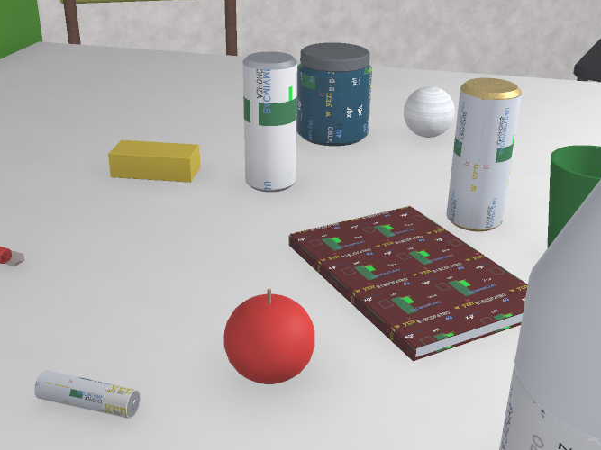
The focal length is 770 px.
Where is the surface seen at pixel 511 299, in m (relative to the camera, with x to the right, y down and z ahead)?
(0.163, 0.057, 0.593)

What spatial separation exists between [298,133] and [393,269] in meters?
0.340

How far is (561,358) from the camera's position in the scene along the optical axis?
0.258 metres

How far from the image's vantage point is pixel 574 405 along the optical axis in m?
0.259

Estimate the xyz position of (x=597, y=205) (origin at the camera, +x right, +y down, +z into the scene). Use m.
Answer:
(0.098, -0.006, 0.253)

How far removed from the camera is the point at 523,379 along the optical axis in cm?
28.1

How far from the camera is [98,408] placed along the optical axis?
0.481 meters

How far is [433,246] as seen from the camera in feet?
2.193

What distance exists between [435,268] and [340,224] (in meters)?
0.109

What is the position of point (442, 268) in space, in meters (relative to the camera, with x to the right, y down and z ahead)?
(0.117, 0.036, 0.634)

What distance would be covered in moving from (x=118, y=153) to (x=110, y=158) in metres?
0.011

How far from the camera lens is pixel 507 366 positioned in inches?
21.12

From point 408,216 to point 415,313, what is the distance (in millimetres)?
164

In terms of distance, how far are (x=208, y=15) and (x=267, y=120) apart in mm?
2109

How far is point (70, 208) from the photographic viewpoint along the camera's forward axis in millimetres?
753

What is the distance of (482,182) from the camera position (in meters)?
0.692

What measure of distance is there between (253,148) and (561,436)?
1.787 ft

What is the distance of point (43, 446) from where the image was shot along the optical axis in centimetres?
46.2
